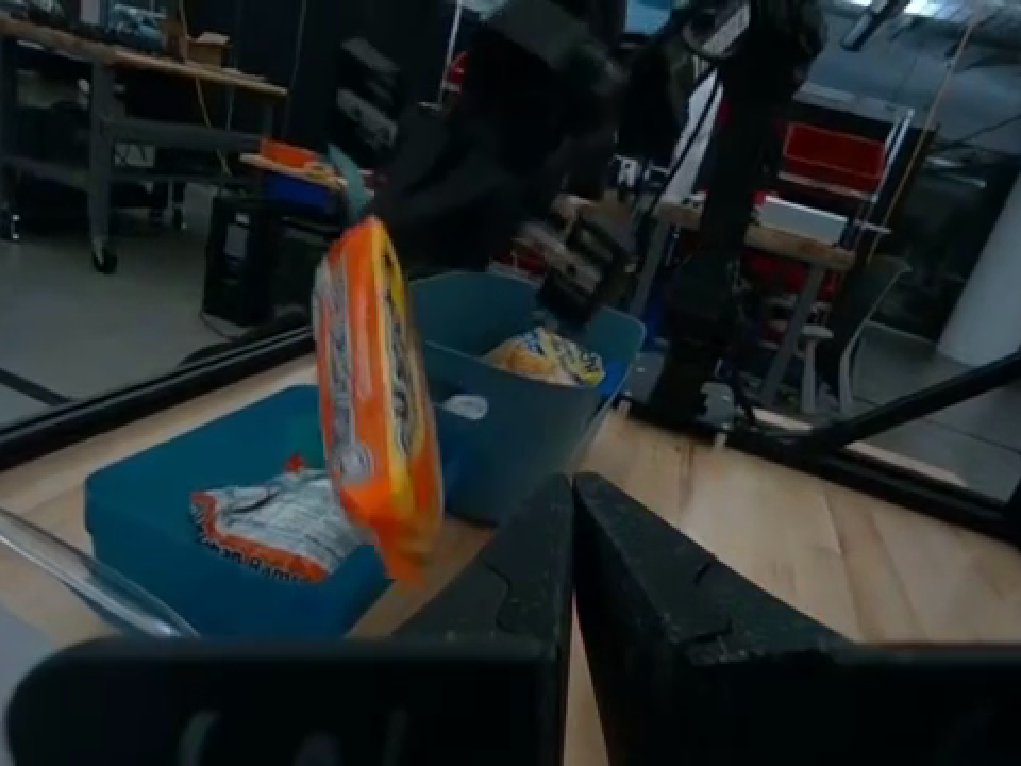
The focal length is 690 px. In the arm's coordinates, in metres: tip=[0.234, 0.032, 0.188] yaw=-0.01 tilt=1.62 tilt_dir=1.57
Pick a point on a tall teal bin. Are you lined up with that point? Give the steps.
Tall teal bin: at (517, 445)
Spot straight below the gripper: below the image
Offset right in the image: about 0.024 m
Offset up in the image: about 0.313 m
Image right, in the arm's axes = (cos(yaw), sin(yaw)) = (cos(-0.01), sin(-0.01)) = (1.000, -0.010)
Image up, in the arm's axes = (-sin(yaw), cos(yaw)) = (0.010, 1.000)
Move = offset right * image right + offset up * image up = 0.024 * (1.000, -0.010) + 0.313 * (0.010, 1.000) = (0.027, 0.313) m
Target = tip + move = (0.234, 0.032) + (0.027, 0.313) = (0.261, 0.345) m
Length of the move = sqrt(0.027^2 + 0.313^2) = 0.314 m
Lined up (within 0.02 m)? 0.314 >= 0.02, so no
